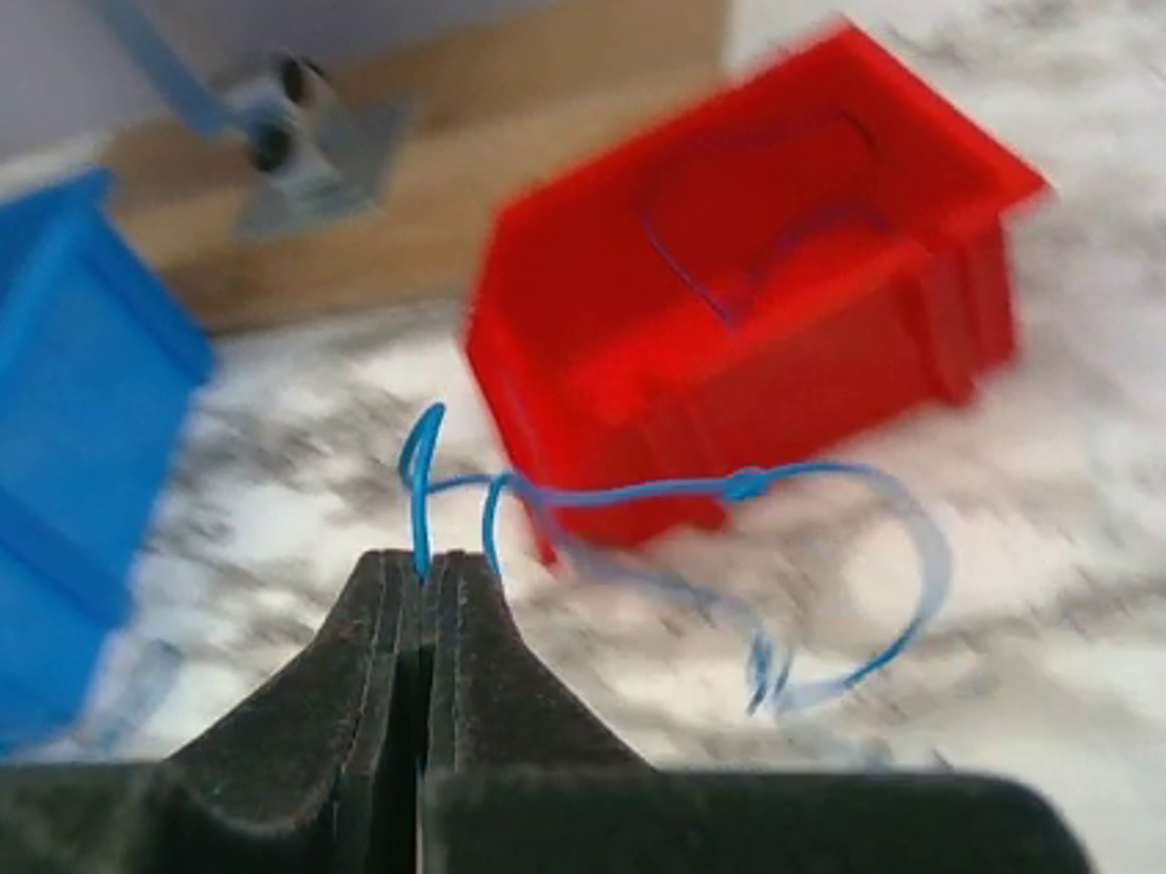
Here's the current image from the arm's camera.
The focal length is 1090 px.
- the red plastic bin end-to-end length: 18.2 cm.
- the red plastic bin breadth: 12.6 cm.
